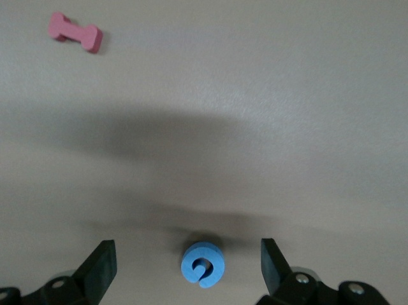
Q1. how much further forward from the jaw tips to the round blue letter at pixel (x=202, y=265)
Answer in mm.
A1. 16mm ahead.

